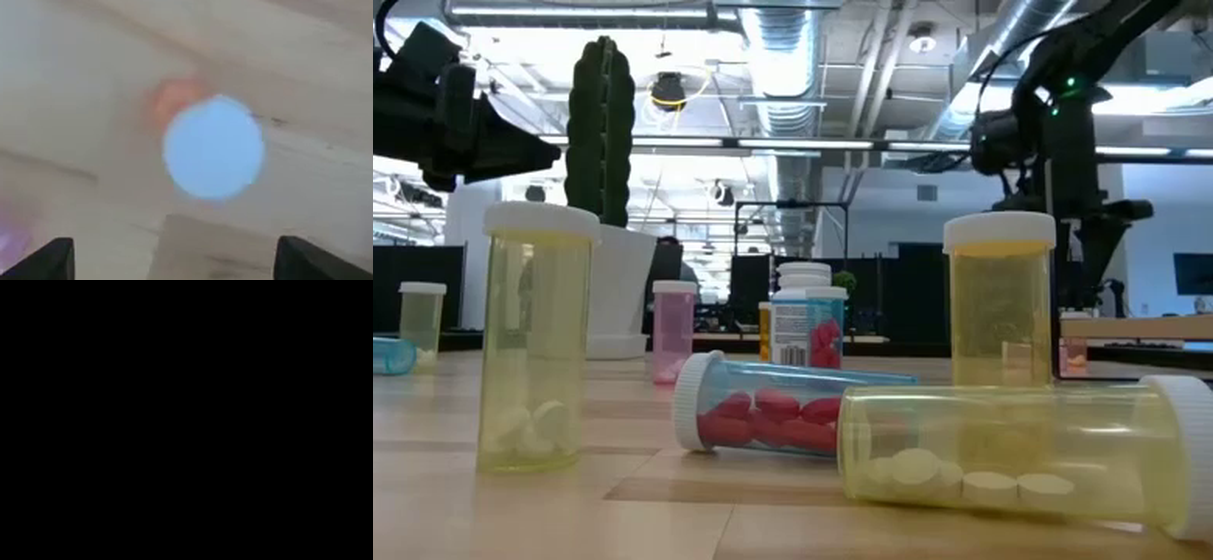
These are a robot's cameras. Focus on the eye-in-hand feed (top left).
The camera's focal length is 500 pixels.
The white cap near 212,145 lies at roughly 12.8 centimeters from the camera.
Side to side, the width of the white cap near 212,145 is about 2.6 centimeters.
